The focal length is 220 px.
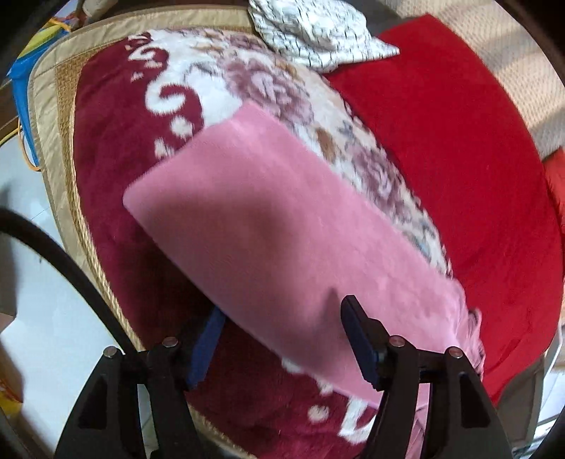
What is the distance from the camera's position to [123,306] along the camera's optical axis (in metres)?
0.08

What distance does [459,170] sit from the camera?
346 mm

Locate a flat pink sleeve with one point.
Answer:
(268, 226)

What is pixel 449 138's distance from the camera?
0.34 metres

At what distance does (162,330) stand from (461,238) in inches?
21.52

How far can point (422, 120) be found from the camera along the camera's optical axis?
346 millimetres

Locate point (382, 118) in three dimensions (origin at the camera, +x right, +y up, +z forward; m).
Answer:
(0.216, 0.261, 0.365)

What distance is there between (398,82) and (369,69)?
7.3 cm

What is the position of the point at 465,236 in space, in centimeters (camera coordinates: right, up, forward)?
(42.9, 1.2, 36.2)

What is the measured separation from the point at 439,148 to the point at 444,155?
0.064 feet

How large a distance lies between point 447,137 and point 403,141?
0.415 ft

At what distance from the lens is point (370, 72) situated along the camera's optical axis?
1.141 feet

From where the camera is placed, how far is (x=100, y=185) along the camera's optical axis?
83 mm

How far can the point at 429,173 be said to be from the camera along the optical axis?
0.36 m

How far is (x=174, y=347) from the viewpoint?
0.07 m
